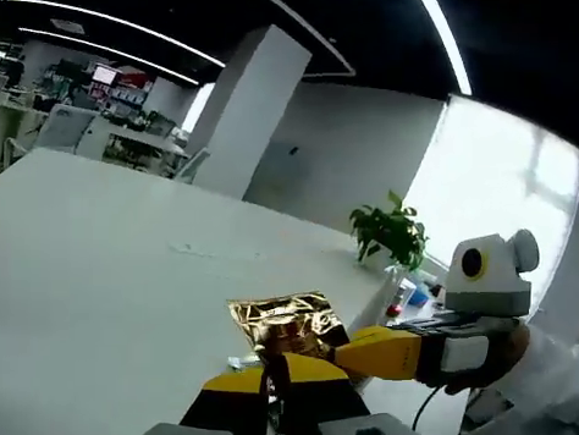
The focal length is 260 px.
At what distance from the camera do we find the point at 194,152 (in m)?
2.850

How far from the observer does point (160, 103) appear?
5039 millimetres

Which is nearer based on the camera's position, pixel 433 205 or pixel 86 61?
pixel 433 205

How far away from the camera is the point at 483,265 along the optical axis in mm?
156

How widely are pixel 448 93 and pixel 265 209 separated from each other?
8.857 feet

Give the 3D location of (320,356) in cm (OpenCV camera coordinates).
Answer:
(1.8, 7.4, 12.5)

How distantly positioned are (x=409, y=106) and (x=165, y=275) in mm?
3174

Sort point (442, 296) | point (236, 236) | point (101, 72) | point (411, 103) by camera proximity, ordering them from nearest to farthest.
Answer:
point (236, 236) → point (442, 296) → point (411, 103) → point (101, 72)

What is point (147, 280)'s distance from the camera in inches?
12.92

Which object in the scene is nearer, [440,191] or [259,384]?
[259,384]

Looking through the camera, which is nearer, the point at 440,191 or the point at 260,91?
the point at 440,191

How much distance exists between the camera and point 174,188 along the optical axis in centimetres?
86.7

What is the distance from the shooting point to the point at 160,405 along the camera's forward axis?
0.163 m

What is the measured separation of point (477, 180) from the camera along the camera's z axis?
205.3 centimetres

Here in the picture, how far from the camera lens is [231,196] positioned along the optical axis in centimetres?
311.6

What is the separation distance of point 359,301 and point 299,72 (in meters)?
3.095

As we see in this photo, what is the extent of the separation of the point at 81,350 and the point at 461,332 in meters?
0.312

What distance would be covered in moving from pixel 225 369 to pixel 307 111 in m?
3.895

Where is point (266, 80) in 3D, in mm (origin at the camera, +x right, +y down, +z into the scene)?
(-239, -1635, 2753)

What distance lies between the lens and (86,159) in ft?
2.295

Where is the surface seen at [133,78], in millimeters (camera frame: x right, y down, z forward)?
(-3473, -3300, 4533)

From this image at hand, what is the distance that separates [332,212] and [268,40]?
221.4 centimetres

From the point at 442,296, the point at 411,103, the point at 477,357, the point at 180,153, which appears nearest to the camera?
the point at 477,357
